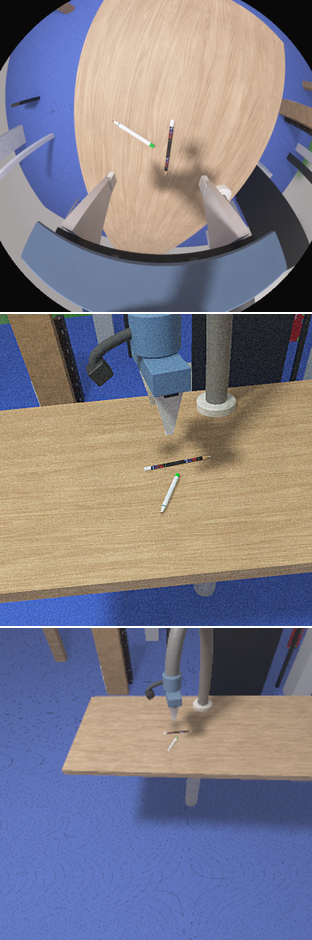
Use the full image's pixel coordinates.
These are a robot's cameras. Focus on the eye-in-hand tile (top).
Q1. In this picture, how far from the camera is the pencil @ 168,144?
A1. 8.3 inches

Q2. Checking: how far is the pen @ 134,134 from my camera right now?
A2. 8.0 inches

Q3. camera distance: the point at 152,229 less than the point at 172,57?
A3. nope

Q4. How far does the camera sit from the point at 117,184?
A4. 11.1 inches

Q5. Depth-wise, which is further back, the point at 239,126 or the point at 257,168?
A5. the point at 257,168

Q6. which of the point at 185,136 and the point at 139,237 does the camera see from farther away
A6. the point at 139,237

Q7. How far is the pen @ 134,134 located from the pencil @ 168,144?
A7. 2.7 inches

